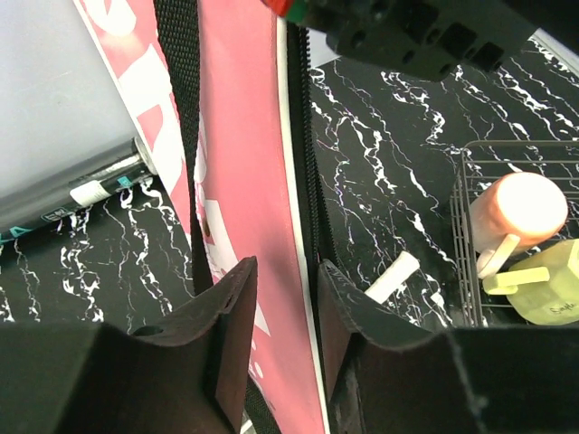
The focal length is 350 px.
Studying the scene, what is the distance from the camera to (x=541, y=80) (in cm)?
59.4

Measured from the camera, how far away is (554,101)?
57.6cm

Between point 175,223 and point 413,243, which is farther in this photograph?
point 175,223

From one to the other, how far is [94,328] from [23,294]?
2.041 ft

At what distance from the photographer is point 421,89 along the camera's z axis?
0.61 metres

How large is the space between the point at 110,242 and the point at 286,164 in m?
0.50

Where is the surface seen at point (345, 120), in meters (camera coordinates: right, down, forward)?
(0.092, -0.168, 0.594)

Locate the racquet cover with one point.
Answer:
(245, 181)

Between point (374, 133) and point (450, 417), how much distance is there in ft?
1.91

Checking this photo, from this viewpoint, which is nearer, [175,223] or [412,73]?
[412,73]

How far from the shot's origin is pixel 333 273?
0.399ft

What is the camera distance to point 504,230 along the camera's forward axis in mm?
392

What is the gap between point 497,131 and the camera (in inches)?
22.13

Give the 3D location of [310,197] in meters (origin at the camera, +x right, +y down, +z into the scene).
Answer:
(0.007, -0.008, 0.128)

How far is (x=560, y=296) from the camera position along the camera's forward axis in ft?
1.18

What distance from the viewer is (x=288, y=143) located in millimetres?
119

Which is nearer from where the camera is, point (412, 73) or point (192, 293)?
point (412, 73)

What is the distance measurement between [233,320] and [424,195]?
1.622 ft
